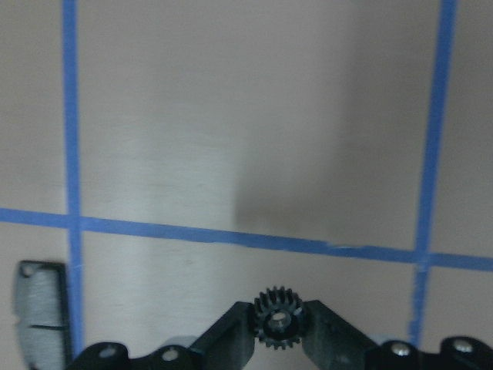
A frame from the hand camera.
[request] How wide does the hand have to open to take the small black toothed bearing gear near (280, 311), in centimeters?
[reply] 1.8 centimeters.
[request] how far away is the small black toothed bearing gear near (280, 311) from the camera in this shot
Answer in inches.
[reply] 5.7 inches.
